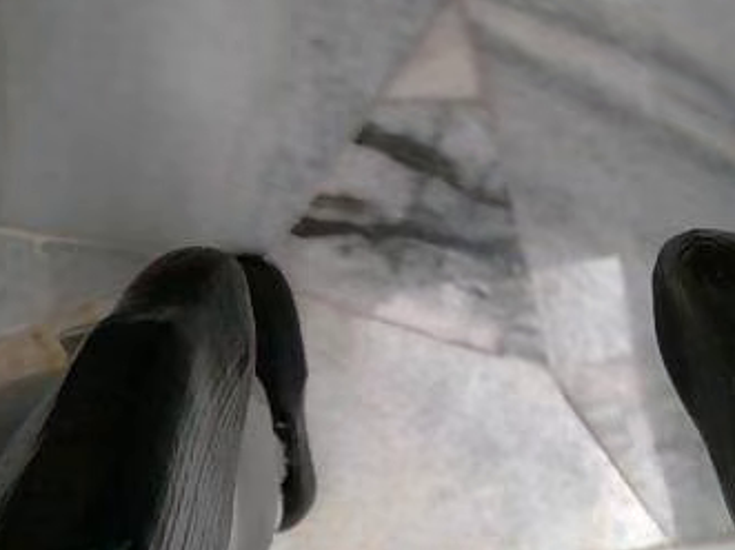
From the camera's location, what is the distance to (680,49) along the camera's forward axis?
0.603 m

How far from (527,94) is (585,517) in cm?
29.4

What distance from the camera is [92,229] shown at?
636 mm

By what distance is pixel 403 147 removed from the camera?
61.7cm

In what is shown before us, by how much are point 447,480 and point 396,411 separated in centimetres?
5.9

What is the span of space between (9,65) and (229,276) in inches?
23.41

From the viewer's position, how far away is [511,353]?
0.629 m

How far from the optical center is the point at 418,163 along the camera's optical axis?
618 millimetres

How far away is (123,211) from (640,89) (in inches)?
14.59

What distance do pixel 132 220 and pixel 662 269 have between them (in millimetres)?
570

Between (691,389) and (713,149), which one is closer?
(691,389)

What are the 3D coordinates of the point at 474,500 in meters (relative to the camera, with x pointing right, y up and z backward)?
(0.074, -0.156, -0.638)

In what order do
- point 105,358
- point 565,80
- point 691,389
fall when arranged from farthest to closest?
point 565,80 → point 691,389 → point 105,358

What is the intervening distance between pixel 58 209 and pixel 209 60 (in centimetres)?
15.1

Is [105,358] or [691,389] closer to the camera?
[105,358]

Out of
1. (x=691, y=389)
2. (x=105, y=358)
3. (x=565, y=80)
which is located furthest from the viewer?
(x=565, y=80)

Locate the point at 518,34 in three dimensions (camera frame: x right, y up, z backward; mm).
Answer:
(104, 166, -605)

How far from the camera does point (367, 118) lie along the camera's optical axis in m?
0.617

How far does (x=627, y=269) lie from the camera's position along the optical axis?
2.002 ft

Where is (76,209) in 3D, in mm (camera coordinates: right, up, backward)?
(-207, 47, -634)

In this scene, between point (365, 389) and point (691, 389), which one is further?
point (365, 389)

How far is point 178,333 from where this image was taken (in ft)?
0.259

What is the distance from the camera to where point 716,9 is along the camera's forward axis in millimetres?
601
